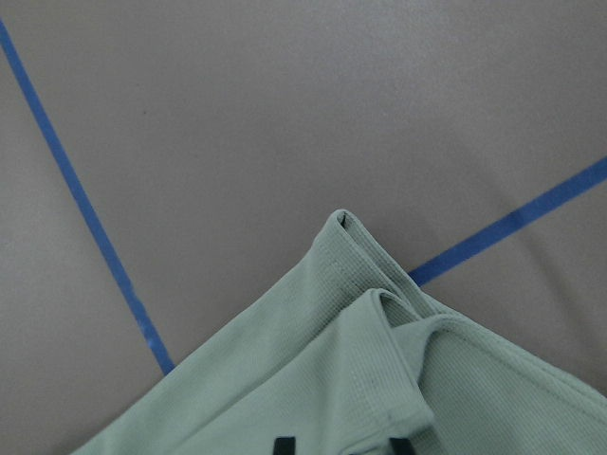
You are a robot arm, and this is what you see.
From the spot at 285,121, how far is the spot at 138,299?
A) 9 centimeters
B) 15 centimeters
B

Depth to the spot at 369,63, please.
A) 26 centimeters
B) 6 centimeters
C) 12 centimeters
A

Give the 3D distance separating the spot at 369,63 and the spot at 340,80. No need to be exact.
2 centimeters

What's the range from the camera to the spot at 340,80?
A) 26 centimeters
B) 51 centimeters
A

